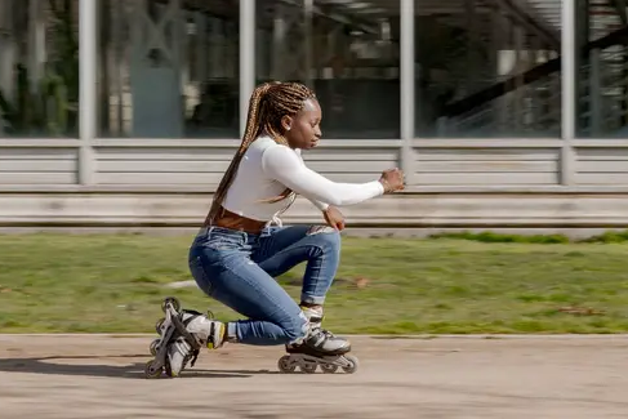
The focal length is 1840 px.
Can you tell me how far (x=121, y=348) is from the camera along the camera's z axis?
9.82 m

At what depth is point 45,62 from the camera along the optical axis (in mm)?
18531

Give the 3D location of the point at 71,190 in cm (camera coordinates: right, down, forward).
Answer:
(-239, -19, 1821)

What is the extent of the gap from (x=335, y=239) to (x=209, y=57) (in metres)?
9.83

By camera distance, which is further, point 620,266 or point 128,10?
point 128,10

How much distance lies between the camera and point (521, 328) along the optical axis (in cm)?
1079

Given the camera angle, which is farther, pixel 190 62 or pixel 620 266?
pixel 190 62

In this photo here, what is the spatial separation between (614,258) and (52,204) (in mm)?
5707

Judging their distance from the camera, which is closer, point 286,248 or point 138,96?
point 286,248

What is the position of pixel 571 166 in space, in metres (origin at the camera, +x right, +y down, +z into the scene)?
(2.56, -0.42, 18.24)

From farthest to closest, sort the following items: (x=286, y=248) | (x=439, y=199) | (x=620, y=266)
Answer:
(x=439, y=199) → (x=620, y=266) → (x=286, y=248)

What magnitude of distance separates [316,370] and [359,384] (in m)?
0.58

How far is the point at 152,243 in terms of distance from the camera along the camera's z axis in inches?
643

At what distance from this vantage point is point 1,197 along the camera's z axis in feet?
58.2

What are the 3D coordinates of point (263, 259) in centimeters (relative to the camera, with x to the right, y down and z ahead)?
(-25, 25, 900)

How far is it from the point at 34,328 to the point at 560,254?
568 centimetres

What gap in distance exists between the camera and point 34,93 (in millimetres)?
18560

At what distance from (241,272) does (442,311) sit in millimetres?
3138

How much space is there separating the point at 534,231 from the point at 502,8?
2443 millimetres

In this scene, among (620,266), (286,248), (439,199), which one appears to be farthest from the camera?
(439,199)

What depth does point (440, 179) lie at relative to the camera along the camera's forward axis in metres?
18.3

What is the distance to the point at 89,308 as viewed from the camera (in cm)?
1172

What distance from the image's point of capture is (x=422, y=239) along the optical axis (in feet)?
56.5
